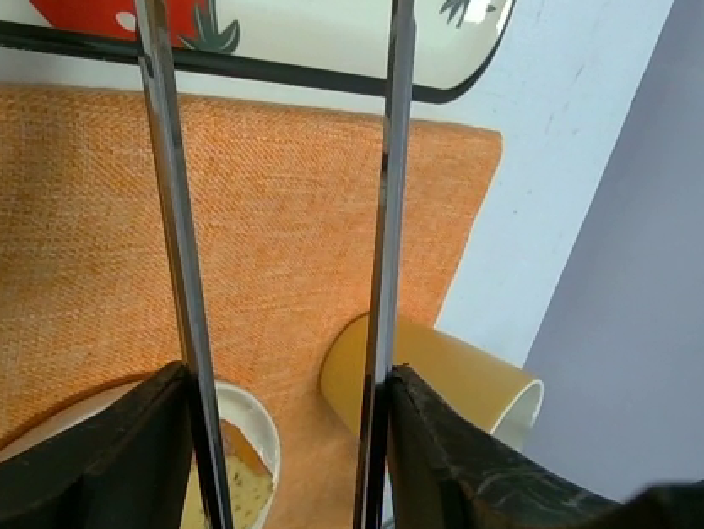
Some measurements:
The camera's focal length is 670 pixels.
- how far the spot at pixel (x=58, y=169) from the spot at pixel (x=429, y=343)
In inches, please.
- 8.6 in.
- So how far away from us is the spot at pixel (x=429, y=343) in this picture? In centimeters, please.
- 35.2 cm.
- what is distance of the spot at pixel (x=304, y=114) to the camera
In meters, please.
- 0.262 m.
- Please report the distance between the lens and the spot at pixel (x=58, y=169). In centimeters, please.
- 18.5 cm.
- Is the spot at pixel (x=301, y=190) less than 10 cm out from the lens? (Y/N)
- N.
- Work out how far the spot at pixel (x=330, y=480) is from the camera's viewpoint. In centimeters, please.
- 43.7 cm.
